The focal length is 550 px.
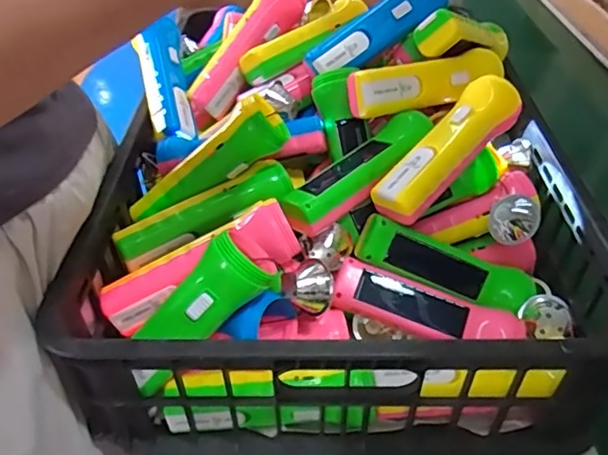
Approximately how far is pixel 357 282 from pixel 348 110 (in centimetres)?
16.3

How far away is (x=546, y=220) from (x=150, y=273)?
1.154 feet

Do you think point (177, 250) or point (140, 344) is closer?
point (140, 344)

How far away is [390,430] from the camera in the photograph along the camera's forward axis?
421 millimetres

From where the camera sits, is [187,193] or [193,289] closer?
[193,289]

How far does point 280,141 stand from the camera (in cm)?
46.5

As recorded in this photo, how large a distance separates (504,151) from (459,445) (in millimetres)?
289

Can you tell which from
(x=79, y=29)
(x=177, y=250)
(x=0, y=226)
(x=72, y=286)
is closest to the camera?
(x=79, y=29)

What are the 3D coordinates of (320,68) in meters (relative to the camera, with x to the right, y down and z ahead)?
(0.015, -0.148, 0.510)

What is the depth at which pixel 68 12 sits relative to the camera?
185 mm

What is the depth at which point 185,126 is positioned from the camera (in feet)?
1.75

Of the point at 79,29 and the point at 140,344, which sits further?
the point at 140,344

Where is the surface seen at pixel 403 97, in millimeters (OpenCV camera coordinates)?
(90, -118, 495)

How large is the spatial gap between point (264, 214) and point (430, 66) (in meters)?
0.22

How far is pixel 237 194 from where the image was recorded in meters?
0.47

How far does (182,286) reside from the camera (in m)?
0.38

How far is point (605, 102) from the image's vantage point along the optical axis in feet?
3.28

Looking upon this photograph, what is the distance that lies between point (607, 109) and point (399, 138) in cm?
70.1

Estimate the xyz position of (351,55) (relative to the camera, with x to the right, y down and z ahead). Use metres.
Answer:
(0.045, -0.163, 0.518)

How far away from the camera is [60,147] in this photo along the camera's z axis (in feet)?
1.19

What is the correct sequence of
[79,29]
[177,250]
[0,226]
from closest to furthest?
[79,29] → [0,226] → [177,250]

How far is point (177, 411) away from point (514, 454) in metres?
0.25

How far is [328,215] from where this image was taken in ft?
1.46
